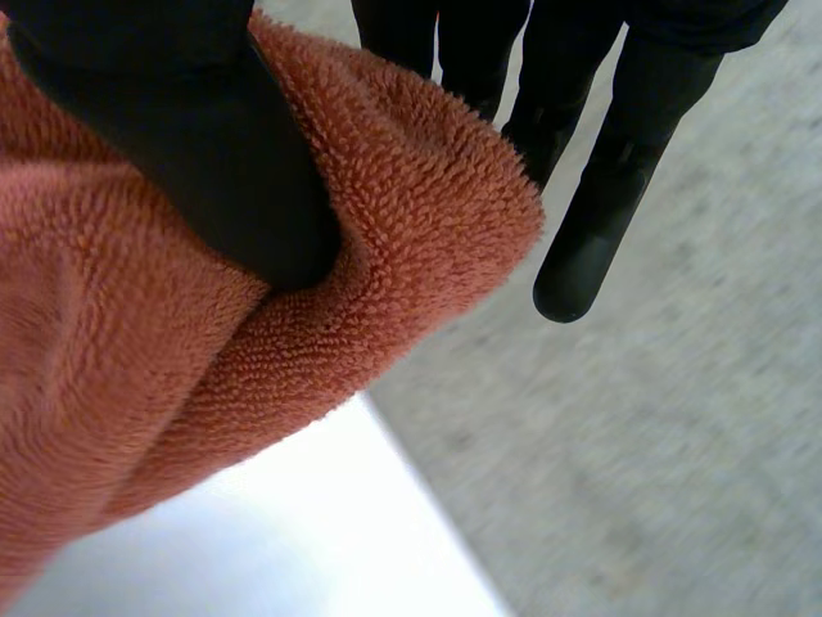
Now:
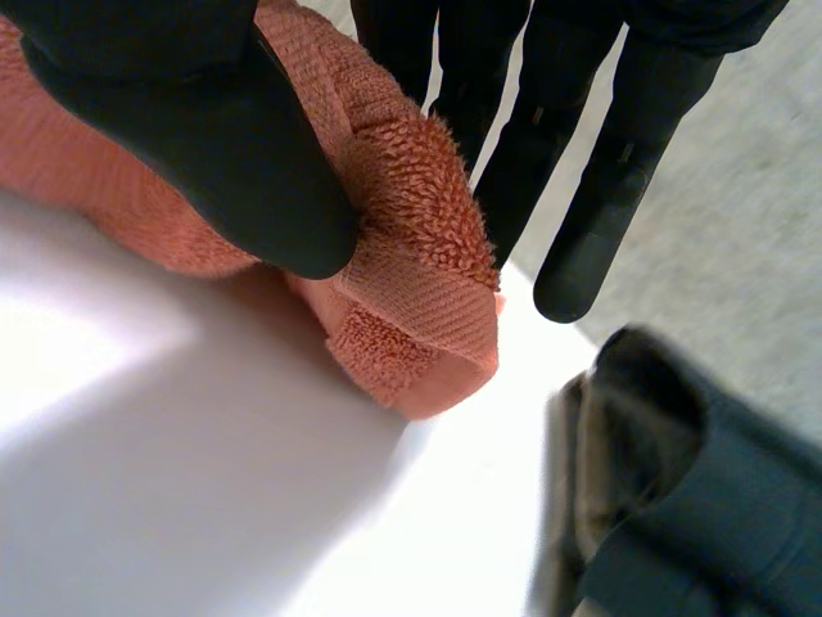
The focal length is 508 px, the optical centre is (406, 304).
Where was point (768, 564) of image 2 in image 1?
out of view
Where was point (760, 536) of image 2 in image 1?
out of view
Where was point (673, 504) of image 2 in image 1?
out of view
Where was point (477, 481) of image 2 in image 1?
out of view
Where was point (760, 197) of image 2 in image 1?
[745, 579]
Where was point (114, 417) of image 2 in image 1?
out of view
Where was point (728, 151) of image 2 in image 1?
[709, 521]
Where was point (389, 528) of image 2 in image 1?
out of view
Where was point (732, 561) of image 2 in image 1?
out of view
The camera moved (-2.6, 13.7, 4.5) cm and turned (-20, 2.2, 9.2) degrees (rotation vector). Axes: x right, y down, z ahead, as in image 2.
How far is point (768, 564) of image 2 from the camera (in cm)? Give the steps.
In image 1: out of view, so can't triangulate
Depth by eye ≈ 16.0 cm
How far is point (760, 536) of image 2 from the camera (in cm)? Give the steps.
In image 1: out of view, so can't triangulate
Depth by eye ≈ 16.1 cm
